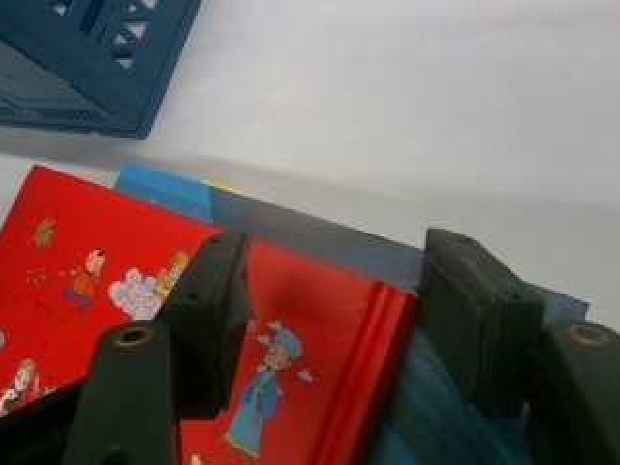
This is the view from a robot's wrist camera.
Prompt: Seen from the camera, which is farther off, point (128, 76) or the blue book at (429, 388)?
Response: Probably point (128, 76).

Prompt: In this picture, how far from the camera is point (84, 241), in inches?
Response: 6.0 in or so.

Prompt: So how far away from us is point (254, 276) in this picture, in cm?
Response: Its depth is about 11.8 cm.

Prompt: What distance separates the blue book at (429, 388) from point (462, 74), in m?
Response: Roughly 0.118 m.

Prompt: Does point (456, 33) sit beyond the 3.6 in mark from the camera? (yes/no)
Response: Yes.

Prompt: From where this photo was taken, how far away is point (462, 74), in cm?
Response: Point (462, 74) sits about 16.3 cm away.

